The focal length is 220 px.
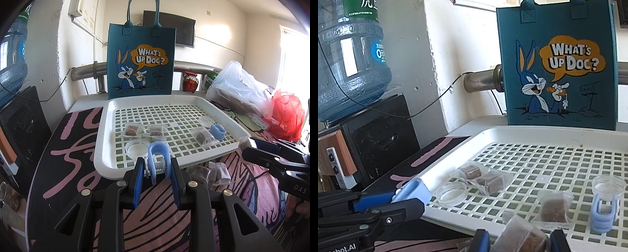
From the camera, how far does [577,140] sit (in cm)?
33.5

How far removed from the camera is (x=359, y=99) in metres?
0.476

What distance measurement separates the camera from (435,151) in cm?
47.8

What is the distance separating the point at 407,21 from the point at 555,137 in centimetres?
51.0

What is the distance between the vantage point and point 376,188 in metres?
0.372

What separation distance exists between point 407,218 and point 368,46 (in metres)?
0.478

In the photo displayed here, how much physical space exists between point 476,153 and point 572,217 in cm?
22.1

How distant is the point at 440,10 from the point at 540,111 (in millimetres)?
403

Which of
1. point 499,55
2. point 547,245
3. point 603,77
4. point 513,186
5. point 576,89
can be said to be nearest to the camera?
point 547,245

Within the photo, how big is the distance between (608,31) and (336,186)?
768mm

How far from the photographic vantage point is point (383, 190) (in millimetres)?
357

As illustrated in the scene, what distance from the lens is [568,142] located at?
34.4 centimetres

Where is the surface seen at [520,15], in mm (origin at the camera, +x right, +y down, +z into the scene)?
(92, -255, 457)

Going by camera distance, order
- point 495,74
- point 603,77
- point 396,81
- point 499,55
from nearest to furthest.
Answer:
point 603,77 → point 495,74 → point 396,81 → point 499,55

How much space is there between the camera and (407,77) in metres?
0.635

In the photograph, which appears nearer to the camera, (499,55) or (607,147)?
(607,147)

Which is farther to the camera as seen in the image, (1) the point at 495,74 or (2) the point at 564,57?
(1) the point at 495,74

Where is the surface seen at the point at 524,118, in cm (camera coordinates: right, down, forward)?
(12.0, -1.8, 51.6)

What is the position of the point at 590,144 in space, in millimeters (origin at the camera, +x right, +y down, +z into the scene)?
(187, 24, 321)

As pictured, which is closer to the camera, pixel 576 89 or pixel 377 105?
pixel 576 89

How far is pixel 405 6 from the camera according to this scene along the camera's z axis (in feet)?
1.831

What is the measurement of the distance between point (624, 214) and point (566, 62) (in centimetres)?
35.3

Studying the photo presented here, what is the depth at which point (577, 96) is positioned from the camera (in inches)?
17.22
